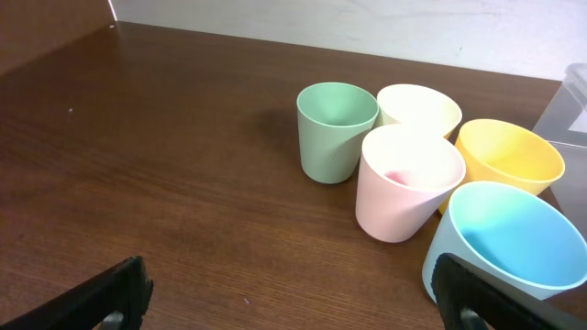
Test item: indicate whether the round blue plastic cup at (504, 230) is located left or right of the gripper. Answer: right
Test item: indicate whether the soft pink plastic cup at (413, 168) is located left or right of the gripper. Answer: right
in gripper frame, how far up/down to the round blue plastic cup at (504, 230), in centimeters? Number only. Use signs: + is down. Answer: 6.8
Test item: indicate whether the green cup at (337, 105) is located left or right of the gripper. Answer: right
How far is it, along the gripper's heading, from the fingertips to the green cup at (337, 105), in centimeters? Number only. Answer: 23.6
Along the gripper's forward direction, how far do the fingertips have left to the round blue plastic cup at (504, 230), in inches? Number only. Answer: 4.2
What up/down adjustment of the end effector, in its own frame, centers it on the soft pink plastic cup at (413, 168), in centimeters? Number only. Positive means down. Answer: 4.8
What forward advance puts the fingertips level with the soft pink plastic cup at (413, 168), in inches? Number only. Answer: 6.7
